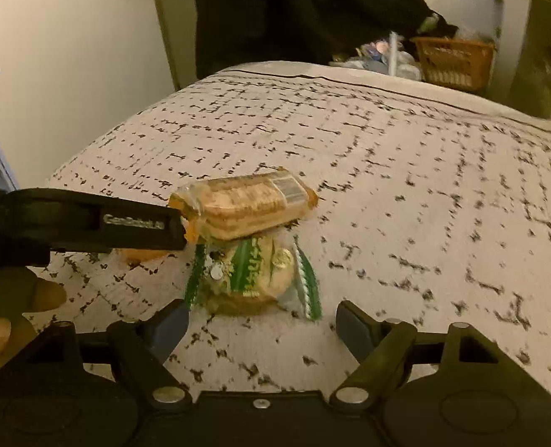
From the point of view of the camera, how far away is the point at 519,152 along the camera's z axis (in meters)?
0.25

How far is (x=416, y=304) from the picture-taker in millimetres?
155

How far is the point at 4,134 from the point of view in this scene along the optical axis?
84.1 centimetres

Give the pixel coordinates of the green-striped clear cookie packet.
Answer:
[253, 276]

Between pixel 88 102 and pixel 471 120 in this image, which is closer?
pixel 471 120

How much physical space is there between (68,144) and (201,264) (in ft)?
4.30

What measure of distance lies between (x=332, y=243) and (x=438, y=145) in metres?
0.17

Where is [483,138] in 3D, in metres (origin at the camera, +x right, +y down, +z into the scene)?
(0.228, -0.094, 0.277)

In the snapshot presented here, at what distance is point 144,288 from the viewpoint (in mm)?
201

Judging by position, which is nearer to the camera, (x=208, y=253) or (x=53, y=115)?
(x=208, y=253)

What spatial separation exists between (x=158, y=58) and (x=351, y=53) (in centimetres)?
118.4

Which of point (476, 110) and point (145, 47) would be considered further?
point (145, 47)

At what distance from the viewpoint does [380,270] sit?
17.9 cm

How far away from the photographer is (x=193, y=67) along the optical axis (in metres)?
1.33

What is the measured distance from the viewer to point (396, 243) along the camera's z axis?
0.19 metres

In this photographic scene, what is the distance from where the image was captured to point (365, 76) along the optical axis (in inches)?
16.70

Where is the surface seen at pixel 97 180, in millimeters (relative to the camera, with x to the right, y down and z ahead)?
(-205, -51, 318)

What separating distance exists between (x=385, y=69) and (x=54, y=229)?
56.0cm
